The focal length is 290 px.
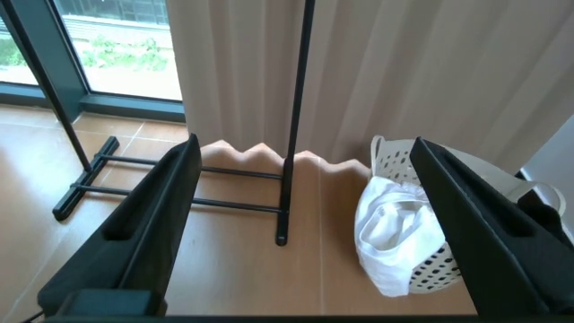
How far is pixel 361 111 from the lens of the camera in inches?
43.58

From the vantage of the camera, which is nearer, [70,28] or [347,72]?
[347,72]

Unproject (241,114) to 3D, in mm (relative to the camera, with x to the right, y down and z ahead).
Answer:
(-173, -186, 1136)

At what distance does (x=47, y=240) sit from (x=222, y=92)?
74.9 cm

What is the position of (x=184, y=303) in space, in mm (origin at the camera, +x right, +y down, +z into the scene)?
(-289, 399, 822)

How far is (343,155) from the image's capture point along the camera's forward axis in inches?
48.98

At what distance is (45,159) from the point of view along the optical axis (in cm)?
116.5

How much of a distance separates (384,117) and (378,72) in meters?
0.18

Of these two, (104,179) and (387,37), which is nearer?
(387,37)

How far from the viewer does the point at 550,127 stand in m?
1.06

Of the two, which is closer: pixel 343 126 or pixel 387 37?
pixel 387 37

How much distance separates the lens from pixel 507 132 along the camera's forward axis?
1.11 metres

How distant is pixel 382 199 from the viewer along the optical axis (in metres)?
0.70

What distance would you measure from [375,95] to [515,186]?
0.51 meters

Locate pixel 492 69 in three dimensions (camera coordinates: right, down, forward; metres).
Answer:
(0.674, -0.304, 0.949)

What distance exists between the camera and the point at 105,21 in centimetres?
119.0

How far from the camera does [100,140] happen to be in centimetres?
126.1

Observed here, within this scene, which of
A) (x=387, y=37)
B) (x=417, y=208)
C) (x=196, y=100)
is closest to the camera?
(x=417, y=208)

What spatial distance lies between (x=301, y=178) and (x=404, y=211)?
23.14 inches

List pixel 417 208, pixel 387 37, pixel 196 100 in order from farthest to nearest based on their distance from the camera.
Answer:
pixel 196 100 → pixel 387 37 → pixel 417 208

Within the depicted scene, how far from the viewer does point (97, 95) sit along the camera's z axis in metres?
1.41

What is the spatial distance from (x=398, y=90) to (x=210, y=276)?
0.87m

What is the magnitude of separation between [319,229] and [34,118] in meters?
1.39
